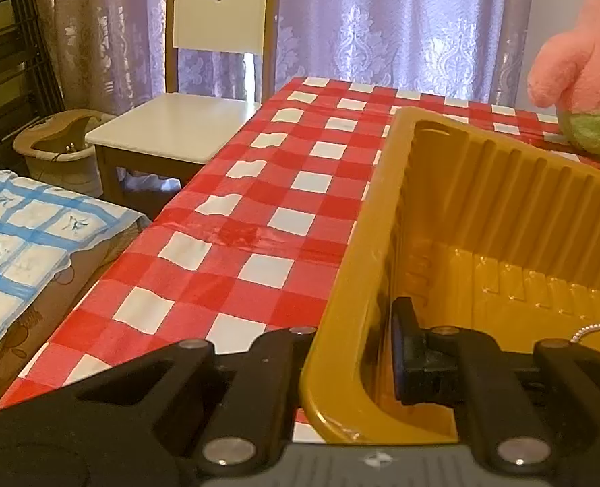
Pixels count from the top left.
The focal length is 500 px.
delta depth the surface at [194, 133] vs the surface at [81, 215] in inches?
Approximately 19.2 inches
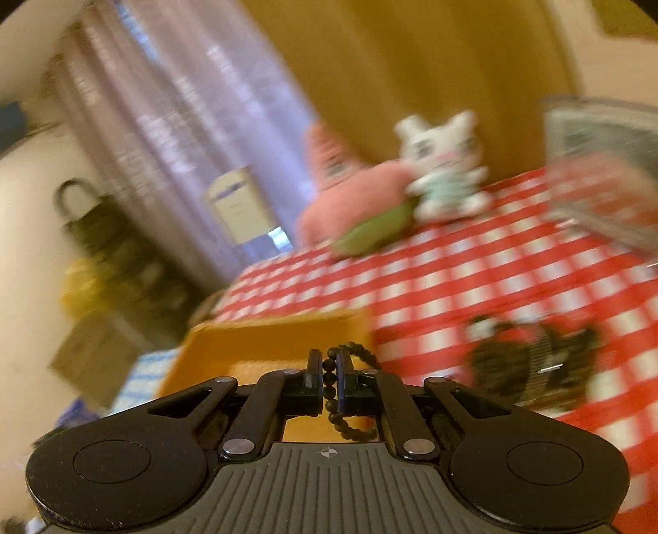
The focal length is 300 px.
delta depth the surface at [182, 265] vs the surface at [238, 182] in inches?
Approximately 24.3 inches
